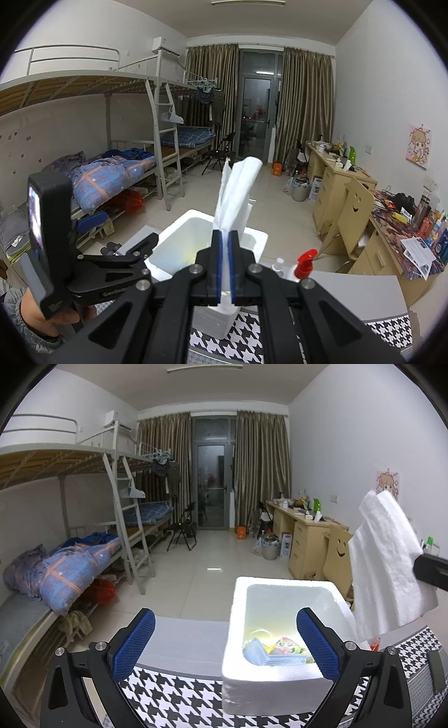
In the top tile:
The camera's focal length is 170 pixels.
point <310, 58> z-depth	242.0 cm.
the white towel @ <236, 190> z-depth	14.8 cm.
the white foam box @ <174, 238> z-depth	30.3 cm.
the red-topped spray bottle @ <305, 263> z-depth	22.7 cm.
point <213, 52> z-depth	294.3 cm.
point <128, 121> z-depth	233.0 cm.
